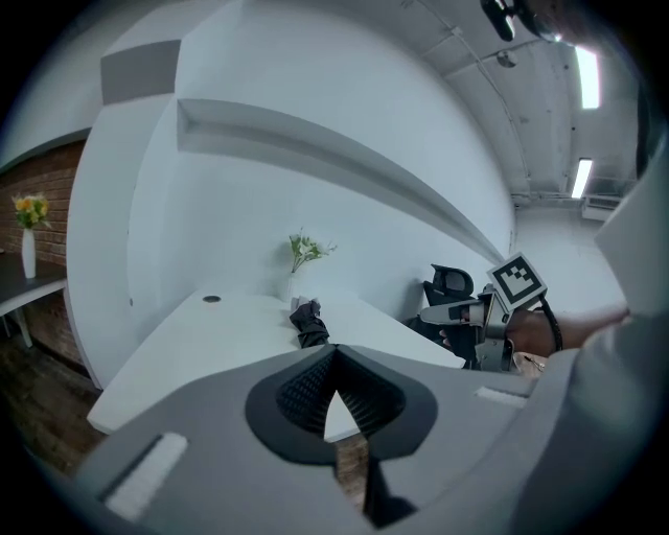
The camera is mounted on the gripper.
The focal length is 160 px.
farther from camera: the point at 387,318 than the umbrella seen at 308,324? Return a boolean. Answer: true
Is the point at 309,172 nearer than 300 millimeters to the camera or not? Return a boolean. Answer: false
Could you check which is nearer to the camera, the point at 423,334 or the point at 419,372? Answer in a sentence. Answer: The point at 419,372 is closer to the camera.
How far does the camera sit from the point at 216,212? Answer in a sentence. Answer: I'd say 517 millimeters.
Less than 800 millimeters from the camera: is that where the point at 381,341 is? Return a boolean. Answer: true
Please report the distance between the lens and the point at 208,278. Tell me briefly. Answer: Estimated at 540 millimeters.
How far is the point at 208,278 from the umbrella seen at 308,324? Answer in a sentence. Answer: The distance is about 481 millimeters.
